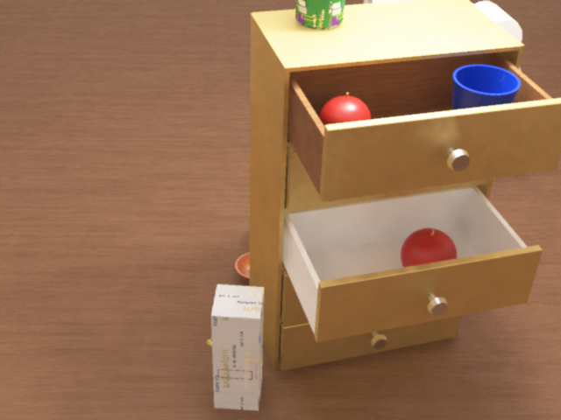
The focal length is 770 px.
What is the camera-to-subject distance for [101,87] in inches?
84.43

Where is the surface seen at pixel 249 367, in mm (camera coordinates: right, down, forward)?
(-48, 245, 1195)

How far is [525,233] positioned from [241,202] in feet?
2.050

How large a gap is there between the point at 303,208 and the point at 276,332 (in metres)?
0.258

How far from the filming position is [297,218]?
1169mm

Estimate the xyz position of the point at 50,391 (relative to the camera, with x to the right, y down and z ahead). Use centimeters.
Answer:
(-37.9, 30.0, 127.7)

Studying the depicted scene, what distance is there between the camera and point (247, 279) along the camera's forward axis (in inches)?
58.36

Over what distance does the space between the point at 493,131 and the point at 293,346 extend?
0.526 m

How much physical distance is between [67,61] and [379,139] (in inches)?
62.39

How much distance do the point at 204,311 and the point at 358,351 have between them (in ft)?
0.980

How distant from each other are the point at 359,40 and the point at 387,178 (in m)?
0.229

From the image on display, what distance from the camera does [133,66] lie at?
7.387ft

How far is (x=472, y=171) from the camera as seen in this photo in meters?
0.980

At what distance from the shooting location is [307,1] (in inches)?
42.04

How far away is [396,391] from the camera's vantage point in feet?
4.249

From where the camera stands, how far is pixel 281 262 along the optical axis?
118.5 cm

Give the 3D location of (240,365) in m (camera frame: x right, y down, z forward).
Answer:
(-0.062, 0.241, 1.193)

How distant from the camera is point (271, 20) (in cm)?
111.3
